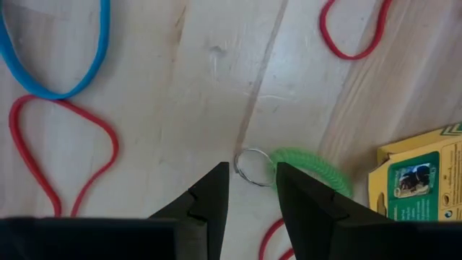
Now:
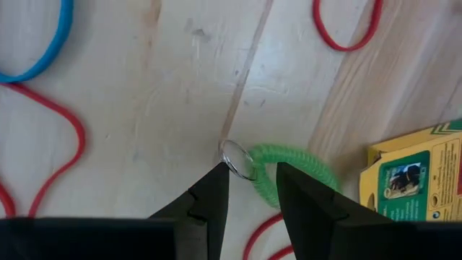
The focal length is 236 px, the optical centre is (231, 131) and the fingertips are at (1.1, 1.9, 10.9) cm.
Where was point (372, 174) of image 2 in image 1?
[381, 174]
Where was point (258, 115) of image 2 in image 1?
[272, 121]
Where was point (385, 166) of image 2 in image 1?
[394, 167]
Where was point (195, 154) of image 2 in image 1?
[213, 159]
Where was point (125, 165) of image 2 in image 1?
[152, 168]
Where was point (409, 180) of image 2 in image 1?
[419, 180]
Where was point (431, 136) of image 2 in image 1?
[440, 137]
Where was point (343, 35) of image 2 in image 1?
[349, 44]
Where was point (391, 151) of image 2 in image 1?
[400, 152]
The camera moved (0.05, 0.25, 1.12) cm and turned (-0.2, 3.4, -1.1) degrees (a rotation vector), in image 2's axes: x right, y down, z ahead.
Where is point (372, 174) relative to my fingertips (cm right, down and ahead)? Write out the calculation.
Match in image 1: (381, 174)
Lens distortion: small
Without the rotation = (381, 174) rotated by (0.2, -3.4, 1.1) degrees = (361, 174)
Parallax in x = 361 - 372 = -11 px
Pixels from centre = 361 - 231 = 130 px
Depth = (focal length * move right - pixels from centre * move ahead) / parallax = (236 * 0.05 - 130 * 1.12) / (-11) = (11.8 - 145.6) / (-11) = -133.8 / (-11) = 12.2 cm
Right of the camera = (x - centre x) * depth / focal length = (372 - 231) * 12.2 / 236 = 7.3 cm
Down from the camera = (y - centre y) * depth / focal length = (174 - 131) * 12.2 / 236 = 2.2 cm
Offset = (right, down, depth) - fingertips = (7.3, 2.2, 12.2) - (1.1, 1.9, 10.9) = (6.2, 0.3, 1.3) cm
Would the fingertips close on that exact spot? no
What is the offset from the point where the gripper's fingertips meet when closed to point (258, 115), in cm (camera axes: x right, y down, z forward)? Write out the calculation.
Match in image 1: (272, 121)
Lens distortion: small
Without the rotation = (272, 121) rotated by (0.2, -3.4, 1.1) degrees = (258, 121)
Parallax in y = 121 - 115 = 6 px, too small to triangulate
Depth by eye ≈ 11.6 cm
Right of the camera = (x - centre x) * depth / focal length = (258 - 231) * 11.6 / 236 = 1.3 cm
Down from the camera = (y - centre y) * depth / focal length = (115 - 131) * 11.6 / 236 = -0.8 cm
Offset = (right, down, depth) - fingertips = (1.3, -0.8, 11.6) - (1.1, 1.9, 10.9) = (0.2, -2.7, 0.7) cm
Would the fingertips close on that exact spot? no
